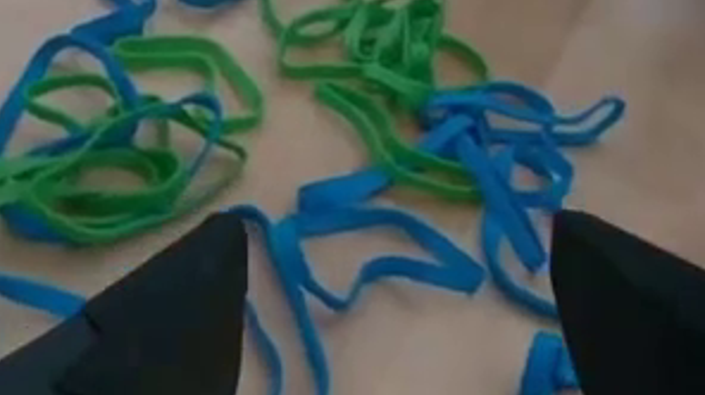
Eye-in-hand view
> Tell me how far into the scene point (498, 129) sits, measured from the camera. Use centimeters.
Somewhere near 29.5 cm.
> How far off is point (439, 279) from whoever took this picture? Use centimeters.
That's 23.8 cm.
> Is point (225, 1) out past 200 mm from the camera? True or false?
true
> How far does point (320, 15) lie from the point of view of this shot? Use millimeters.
Approximately 318 mm.
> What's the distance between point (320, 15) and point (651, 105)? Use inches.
5.9 in or so.
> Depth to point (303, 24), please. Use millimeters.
Approximately 315 mm.
